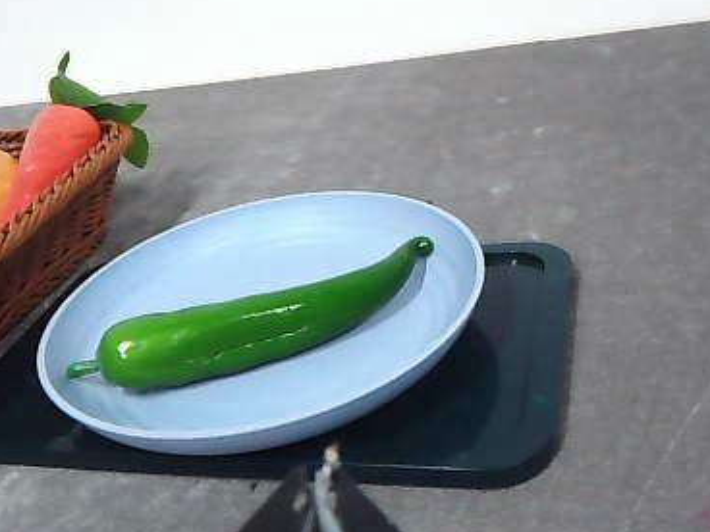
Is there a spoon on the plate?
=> No, there isn't.
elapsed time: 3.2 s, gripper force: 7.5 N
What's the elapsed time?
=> The elapsed time is 3.2 s.
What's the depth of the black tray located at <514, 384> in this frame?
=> approximately 33.7 cm
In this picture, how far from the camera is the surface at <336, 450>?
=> approximately 31.0 cm
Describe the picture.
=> A shiny green pepper-like vegetable lies on a light blue plate over a dark tray, with a wicker basket of produce to the left on a grey surface.
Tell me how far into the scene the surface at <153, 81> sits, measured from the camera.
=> approximately 82.4 cm
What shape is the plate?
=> The plate is round, appearing oval from this angle.
